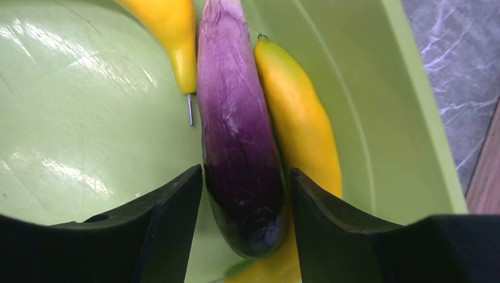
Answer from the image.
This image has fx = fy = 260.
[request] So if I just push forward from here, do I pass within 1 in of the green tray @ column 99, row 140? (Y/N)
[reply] N
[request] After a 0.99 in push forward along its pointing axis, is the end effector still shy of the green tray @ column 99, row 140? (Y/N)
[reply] N
